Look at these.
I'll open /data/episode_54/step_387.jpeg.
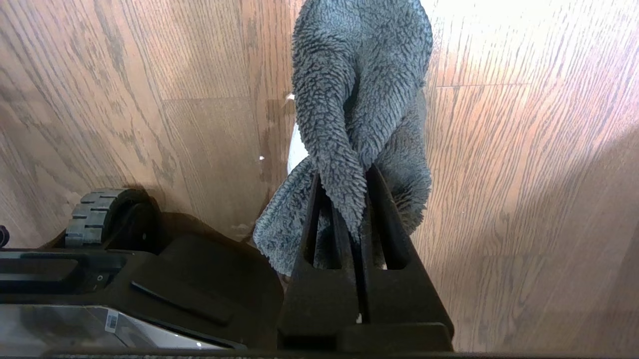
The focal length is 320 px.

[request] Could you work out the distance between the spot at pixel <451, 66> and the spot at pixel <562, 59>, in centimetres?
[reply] about 15.1 centimetres
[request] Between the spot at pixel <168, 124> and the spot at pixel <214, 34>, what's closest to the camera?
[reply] the spot at pixel <214, 34>
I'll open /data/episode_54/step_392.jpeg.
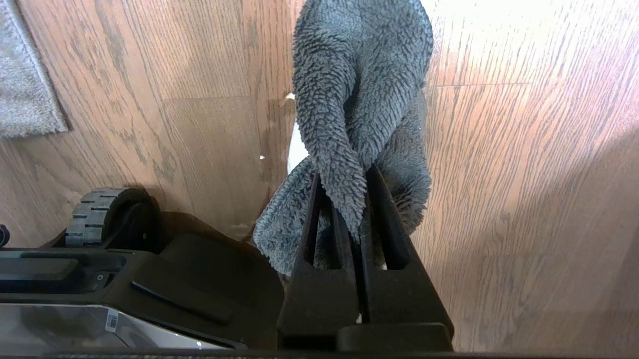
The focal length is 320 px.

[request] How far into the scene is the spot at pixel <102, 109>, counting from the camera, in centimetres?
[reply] about 46.8 centimetres
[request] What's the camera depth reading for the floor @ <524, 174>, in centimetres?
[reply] about 52.4 centimetres
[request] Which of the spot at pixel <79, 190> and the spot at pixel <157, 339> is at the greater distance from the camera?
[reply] the spot at pixel <79, 190>
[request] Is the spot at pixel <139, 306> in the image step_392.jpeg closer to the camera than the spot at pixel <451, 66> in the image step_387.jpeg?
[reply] yep
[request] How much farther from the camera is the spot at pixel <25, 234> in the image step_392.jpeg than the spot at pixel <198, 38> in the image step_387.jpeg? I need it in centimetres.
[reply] 16.8 centimetres
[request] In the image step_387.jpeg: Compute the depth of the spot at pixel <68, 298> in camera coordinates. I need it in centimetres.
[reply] about 34.1 centimetres
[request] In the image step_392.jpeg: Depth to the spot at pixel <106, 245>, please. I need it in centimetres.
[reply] about 43.5 centimetres
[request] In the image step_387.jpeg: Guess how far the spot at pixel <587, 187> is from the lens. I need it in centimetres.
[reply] about 53.2 centimetres
